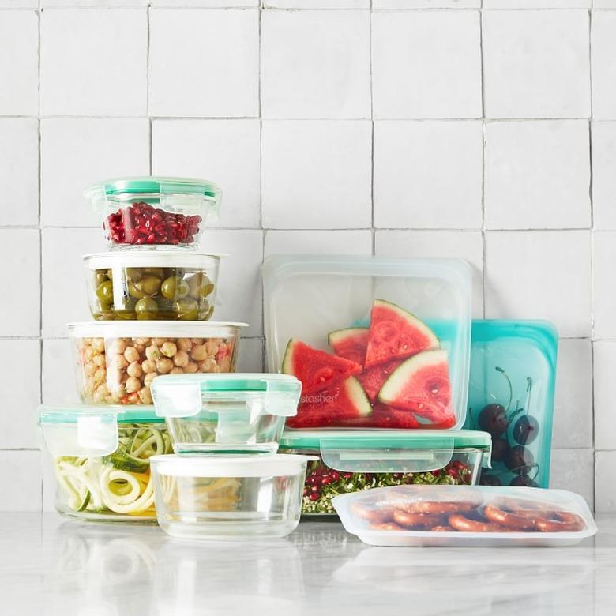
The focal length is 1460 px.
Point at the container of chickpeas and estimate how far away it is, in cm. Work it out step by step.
Pixel: (145, 355)
Opposite edges: (74, 366), (238, 341)
Span in pixels = sqrt((238 - 74)^2 + (366 - 341)^2) = 166 px
Physical span ≈ 14.1 cm
Depth = focal length * physical span / span in pixels = 1460 * 14.1 / 166 = 124.0 cm
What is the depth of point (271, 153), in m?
1.391
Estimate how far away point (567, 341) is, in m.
1.391
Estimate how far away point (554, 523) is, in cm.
114.6
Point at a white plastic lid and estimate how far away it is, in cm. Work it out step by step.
Pixel: (155, 328)
Opposite edges: (69, 328), (246, 325)
Span in pixels = sqrt((246 - 69)^2 + (328 - 325)^2) = 177 px
Physical span ≈ 15.0 cm
Depth = focal length * physical span / span in pixels = 1460 * 15.0 / 177 = 123.7 cm
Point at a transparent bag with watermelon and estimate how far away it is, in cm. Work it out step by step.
Pixel: (370, 339)
Opposite edges: (264, 304), (467, 370)
Span in pixels = sqrt((467 - 264)^2 + (370 - 304)^2) = 213 px
Physical span ≈ 19.6 cm
Depth = focal length * physical span / span in pixels = 1460 * 19.6 / 213 = 134.3 cm
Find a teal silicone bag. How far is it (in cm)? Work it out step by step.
Pixel: (513, 396)
Opposite edges: (510, 321), (518, 485)
Span in pixels = sqrt((518 - 510)^2 + (485 - 321)^2) = 164 px
Physical span ≈ 15.2 cm
Depth = focal length * physical span / span in pixels = 1460 * 15.2 / 164 = 135.3 cm
